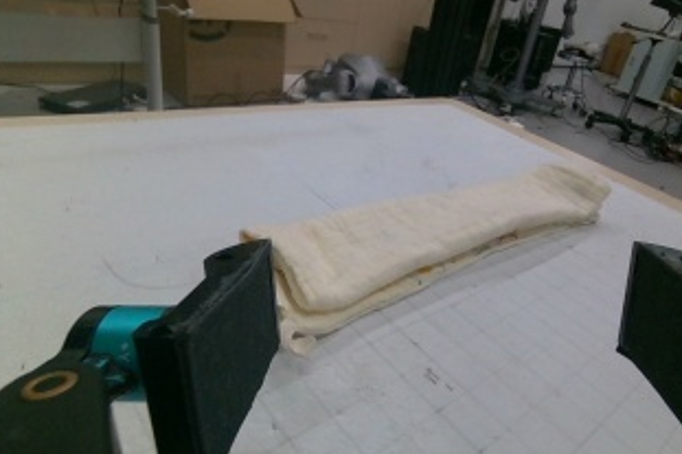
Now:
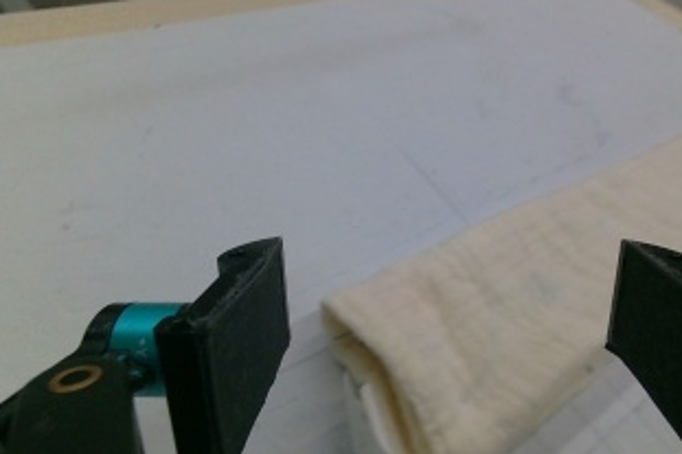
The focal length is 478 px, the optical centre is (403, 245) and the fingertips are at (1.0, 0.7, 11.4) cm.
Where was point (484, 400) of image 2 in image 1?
[343, 282]
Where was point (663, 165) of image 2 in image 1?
[483, 190]
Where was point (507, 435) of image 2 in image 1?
[356, 292]
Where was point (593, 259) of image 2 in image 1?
[423, 225]
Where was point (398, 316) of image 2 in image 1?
[290, 241]
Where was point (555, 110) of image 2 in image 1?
[419, 170]
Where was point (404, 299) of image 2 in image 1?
[296, 235]
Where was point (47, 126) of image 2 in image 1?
[56, 164]
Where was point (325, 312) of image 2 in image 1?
[243, 235]
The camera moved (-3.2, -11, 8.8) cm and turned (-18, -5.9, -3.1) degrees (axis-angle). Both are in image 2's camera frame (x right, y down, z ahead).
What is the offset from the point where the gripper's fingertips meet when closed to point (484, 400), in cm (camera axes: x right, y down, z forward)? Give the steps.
In image 1: (343, 282)
Lens distortion: small
Corrected for the turn = (343, 282) rotated by (18, 5.9, 3.1) degrees = (394, 128)
Parallax in y = 128 - 400 = -272 px
Pixels from centre = 128 - 245 = -117 px
Depth = (focal length · move down - pixels from centre · move ahead) / parallax = (478 · (-11) - (-117) · 8.8) / (-272) = (-5258 - (-1029.6)) / (-272) = -4228.4 / (-272) = 15.5 cm
Right of the camera = (x - centre x) · depth / focal length = (484 - 403) · 15.5 / 478 = 2.6 cm
Down from the camera = (y - centre y) · depth / focal length = (400 - 245) · 15.5 / 478 = 5.0 cm
Offset = (right, down, depth) - fingertips = (2.6, 5.0, 15.5) - (1.0, 0.7, 11.4) = (1.6, 4.3, 4.1) cm
Would the fingertips close on that exact spot? no
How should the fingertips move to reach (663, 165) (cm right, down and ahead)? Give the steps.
In image 1: (483, 190)
Lens distortion: small
Corrected for the turn = (483, 190) rotated by (18, 5.9, 3.1) degrees = (553, 30)
Parallax in y = 30 - 165 = -135 px
Pixels from centre = 30 - 245 = -215 px
Depth = (focal length · move down - pixels from centre · move ahead) / parallax = (478 · (-11) - (-215) · 8.8) / (-135) = (-5258 - (-1892)) / (-135) = -3366 / (-135) = 24.9 cm
Right of the camera = (x - centre x) · depth / focal length = (663 - 403) · 24.9 / 478 = 13.5 cm
Down from the camera = (y - centre y) · depth / focal length = (165 - 245) · 24.9 / 478 = -4.2 cm
Offset = (right, down, depth) - fingertips = (13.5, -4.2, 24.9) - (1.0, 0.7, 11.4) = (12.5, -4.9, 13.5) cm
Would the fingertips close on that exact spot? no
